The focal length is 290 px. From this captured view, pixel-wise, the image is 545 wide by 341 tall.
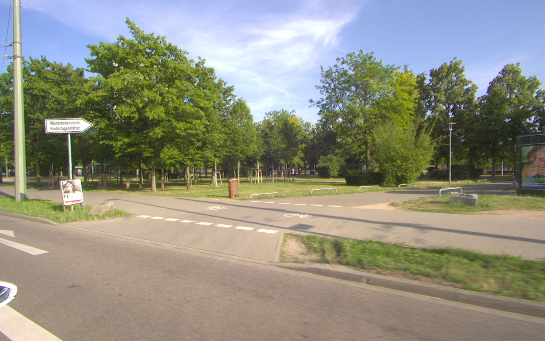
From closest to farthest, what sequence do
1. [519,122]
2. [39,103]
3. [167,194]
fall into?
1. [167,194]
2. [39,103]
3. [519,122]

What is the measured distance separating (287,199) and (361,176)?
39.9ft

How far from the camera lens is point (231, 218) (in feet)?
29.2

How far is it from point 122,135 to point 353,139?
1975 cm

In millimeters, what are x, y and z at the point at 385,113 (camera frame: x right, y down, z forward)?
(9978, -4822, 25478)

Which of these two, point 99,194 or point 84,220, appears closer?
point 84,220

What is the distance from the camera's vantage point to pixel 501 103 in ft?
104

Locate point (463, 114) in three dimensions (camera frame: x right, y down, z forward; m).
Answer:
(21.80, -6.06, 32.93)

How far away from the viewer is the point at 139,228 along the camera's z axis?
786cm

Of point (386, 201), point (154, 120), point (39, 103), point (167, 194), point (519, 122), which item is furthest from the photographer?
point (519, 122)

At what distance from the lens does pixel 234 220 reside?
8481 millimetres

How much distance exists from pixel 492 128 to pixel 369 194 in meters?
23.6

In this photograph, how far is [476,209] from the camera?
934 cm

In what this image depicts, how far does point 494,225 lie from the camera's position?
6962 millimetres

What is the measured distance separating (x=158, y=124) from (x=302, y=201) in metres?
10.8

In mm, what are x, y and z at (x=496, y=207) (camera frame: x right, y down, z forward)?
(7465, 1173, 9583)

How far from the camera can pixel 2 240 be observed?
21.7 feet

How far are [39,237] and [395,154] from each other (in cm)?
2066

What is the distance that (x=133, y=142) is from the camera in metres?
17.5

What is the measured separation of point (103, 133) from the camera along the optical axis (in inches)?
827

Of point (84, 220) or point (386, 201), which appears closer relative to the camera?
point (84, 220)

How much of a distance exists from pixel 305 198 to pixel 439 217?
21.0 ft
